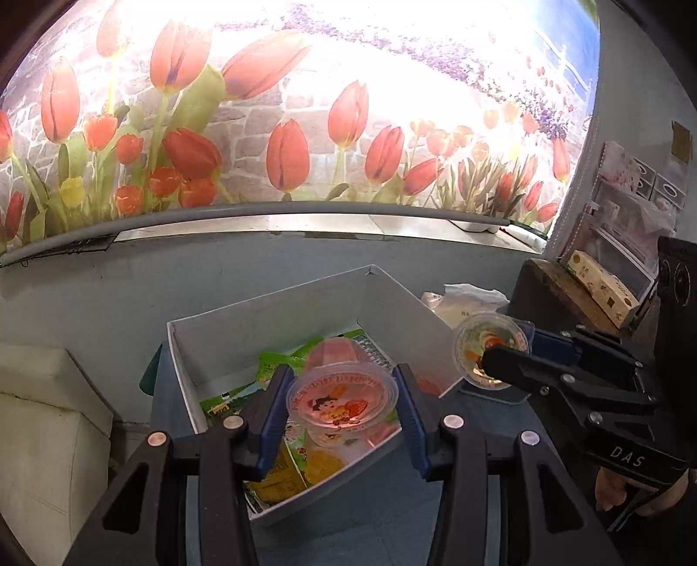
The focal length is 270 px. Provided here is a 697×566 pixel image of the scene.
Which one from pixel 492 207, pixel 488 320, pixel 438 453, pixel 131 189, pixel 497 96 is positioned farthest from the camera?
pixel 492 207

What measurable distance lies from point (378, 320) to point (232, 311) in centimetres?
21.9

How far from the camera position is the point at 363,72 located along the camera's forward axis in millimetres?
256

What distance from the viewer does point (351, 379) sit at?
102 mm

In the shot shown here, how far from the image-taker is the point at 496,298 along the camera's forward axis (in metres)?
0.362

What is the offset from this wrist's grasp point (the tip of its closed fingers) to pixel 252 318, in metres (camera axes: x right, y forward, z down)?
(-0.107, 0.169, -0.016)

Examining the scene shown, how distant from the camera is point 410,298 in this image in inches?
13.63

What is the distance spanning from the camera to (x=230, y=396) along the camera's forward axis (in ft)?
0.970

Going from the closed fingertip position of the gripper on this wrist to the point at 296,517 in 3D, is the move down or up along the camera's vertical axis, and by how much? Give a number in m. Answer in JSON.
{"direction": "down", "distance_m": 0.191}

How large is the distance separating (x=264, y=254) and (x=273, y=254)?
1.6 cm

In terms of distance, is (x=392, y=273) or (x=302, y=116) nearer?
(x=302, y=116)

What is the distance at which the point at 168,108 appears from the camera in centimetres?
20.6

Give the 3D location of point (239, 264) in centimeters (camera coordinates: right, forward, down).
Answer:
(-17.3, 41.5, -6.0)

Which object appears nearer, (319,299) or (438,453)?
(438,453)

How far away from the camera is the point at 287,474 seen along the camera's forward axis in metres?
0.223

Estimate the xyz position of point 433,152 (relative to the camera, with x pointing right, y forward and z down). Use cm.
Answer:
(14.5, 37.4, -24.5)

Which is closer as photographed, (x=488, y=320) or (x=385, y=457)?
(x=488, y=320)

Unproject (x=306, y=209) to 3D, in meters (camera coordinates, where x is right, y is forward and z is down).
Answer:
(-0.055, 0.365, -0.132)

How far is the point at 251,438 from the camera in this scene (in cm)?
7.3

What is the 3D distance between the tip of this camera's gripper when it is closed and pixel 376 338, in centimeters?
29.7

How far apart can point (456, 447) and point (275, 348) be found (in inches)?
12.33

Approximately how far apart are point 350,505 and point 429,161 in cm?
49.7

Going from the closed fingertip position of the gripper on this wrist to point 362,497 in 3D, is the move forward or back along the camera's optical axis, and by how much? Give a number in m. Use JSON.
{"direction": "forward", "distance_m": 0.108}

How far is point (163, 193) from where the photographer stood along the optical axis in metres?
0.274

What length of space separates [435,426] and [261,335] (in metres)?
0.281

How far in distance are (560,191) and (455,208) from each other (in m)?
0.399

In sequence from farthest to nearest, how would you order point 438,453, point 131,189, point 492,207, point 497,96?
1. point 492,207
2. point 497,96
3. point 131,189
4. point 438,453
